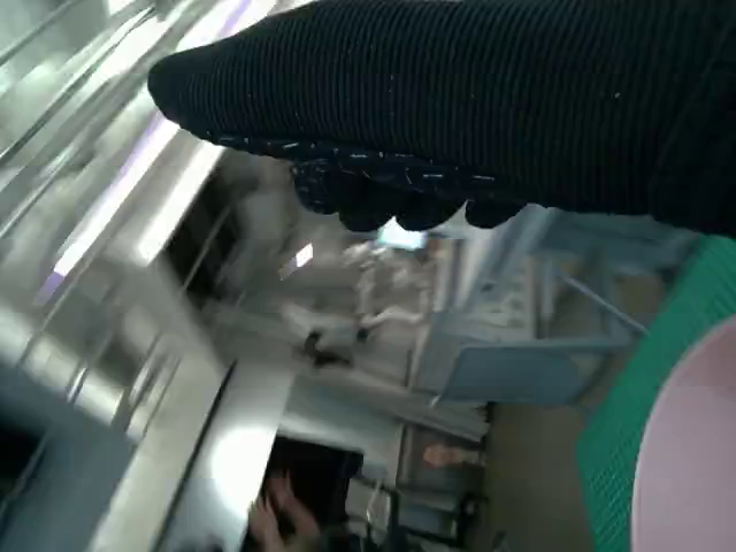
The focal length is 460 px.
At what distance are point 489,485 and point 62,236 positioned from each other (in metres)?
3.284

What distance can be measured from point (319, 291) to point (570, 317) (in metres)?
3.323

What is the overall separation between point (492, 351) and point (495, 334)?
1.975m

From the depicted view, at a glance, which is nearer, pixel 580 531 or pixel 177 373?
pixel 580 531

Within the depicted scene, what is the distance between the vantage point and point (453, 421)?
3.920 m

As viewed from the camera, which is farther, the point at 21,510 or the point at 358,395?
the point at 358,395

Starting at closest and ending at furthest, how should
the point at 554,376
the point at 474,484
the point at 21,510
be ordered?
the point at 554,376
the point at 21,510
the point at 474,484

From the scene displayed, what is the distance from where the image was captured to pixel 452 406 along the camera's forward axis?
3.982m

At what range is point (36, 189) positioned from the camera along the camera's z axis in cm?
225.0

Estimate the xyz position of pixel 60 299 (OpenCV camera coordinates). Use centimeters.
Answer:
(-165.1, 13.6, 248.1)

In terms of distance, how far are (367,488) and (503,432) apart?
1.150 m

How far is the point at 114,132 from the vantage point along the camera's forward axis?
2758 mm

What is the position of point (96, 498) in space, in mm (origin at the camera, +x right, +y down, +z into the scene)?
(-1630, 1350, 2774)

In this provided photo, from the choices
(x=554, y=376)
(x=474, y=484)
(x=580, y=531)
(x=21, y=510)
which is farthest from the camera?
(x=474, y=484)

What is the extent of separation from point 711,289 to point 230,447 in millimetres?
4077

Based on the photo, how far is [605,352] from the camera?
1.169 m

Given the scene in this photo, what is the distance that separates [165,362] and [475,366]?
346.4 centimetres

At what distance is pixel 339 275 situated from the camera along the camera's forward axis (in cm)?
459.9

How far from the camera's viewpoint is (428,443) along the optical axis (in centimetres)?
392.9

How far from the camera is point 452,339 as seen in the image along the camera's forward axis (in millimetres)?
3094

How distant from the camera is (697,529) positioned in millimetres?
259

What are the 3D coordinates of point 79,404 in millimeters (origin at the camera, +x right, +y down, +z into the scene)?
(-1483, 671, 2380)

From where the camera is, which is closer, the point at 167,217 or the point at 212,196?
the point at 167,217
